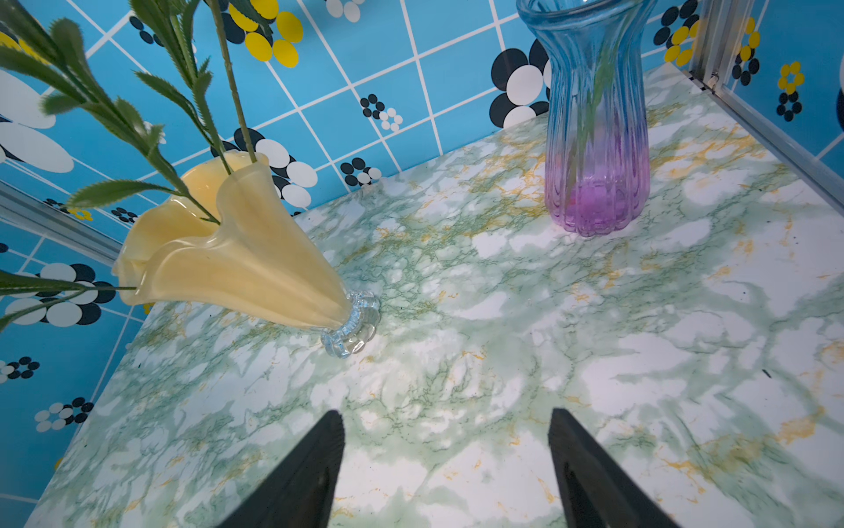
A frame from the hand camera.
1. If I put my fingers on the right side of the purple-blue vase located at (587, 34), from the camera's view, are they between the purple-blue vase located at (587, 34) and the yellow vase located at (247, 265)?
no
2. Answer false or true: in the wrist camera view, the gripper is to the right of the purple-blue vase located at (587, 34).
false
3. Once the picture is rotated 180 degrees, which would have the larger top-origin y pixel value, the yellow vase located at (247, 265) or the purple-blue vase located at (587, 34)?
the purple-blue vase
